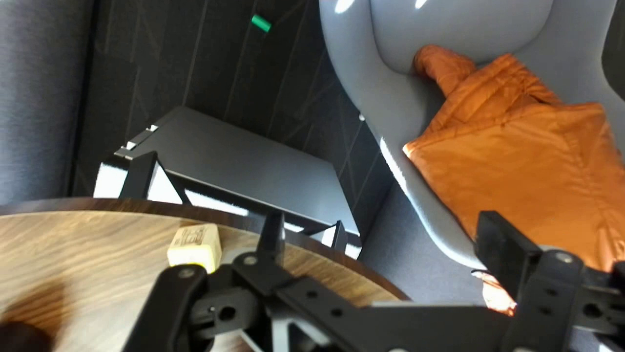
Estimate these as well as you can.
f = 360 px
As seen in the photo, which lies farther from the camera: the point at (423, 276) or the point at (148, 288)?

The point at (423, 276).

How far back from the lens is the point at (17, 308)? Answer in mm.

289 mm.

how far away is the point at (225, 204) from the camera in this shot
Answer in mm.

754 mm.

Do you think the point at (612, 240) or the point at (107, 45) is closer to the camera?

The point at (612, 240).

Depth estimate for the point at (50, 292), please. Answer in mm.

285 mm.

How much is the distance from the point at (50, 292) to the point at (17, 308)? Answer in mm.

33 mm.

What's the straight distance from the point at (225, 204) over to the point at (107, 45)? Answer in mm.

793 mm.

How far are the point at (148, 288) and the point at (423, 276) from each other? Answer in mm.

980 mm.

